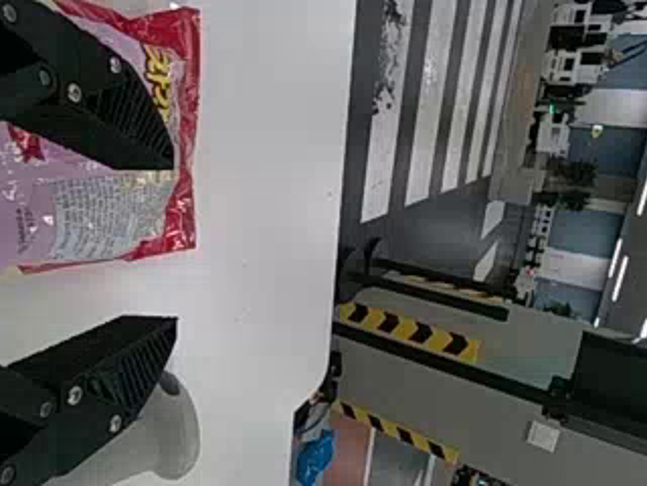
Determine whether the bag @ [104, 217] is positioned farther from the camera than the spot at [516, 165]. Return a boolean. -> false
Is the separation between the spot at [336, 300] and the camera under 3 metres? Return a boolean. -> true
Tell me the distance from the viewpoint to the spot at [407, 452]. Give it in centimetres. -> 526.5 centimetres from the camera.
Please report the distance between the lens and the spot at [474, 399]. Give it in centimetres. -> Around 228.8 centimetres.
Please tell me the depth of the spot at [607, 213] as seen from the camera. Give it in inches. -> Roughly 524.1 inches from the viewpoint.
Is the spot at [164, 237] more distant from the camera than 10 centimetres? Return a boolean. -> true
